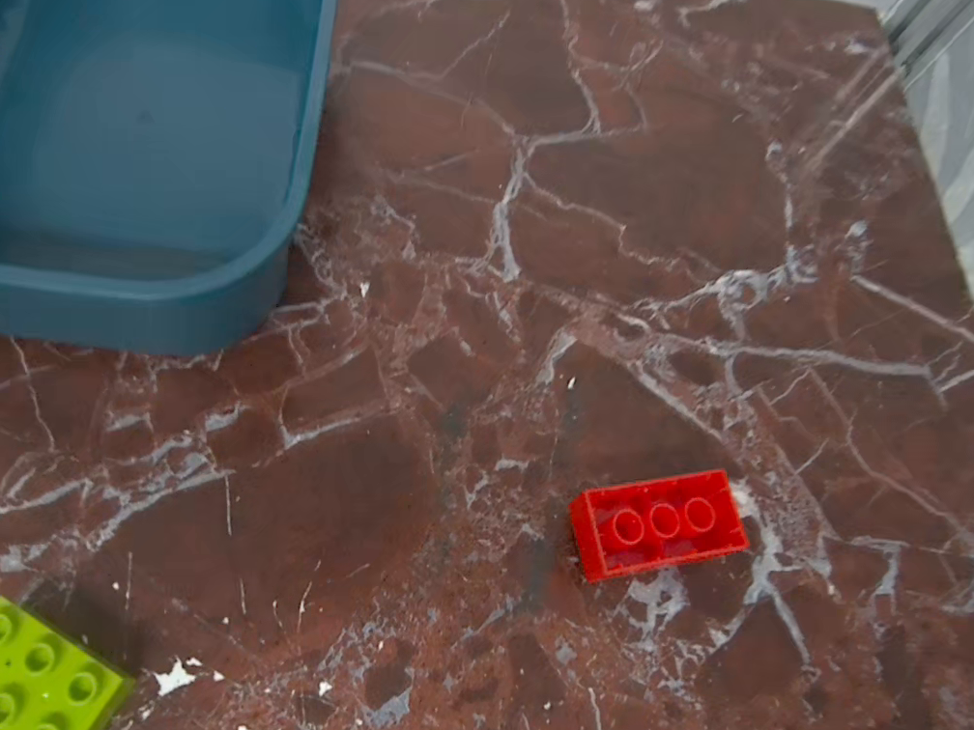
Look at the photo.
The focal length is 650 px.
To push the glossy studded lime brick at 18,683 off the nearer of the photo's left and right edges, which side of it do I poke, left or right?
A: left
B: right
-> B
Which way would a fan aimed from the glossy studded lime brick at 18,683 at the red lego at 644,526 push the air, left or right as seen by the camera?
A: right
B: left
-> A
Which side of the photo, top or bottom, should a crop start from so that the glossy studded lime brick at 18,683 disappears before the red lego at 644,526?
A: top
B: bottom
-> B
